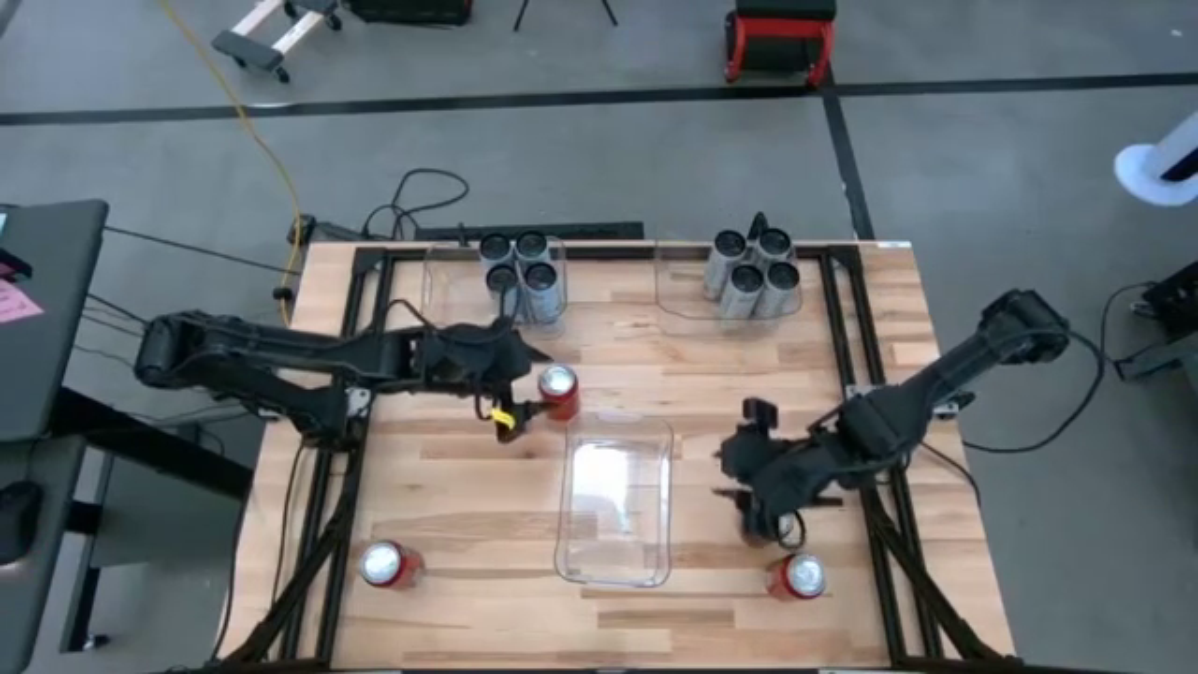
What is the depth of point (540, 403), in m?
0.87
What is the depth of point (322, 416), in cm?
88.2
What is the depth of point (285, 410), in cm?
85.8
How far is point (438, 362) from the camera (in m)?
0.74
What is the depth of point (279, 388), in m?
0.84
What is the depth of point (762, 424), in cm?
79.4
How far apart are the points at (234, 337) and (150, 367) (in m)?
0.10
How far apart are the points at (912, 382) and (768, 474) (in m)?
0.19
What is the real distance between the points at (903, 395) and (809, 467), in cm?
13.5
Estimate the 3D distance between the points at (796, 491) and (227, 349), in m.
0.65
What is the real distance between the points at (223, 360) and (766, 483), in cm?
63.2
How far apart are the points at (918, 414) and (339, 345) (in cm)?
67.4
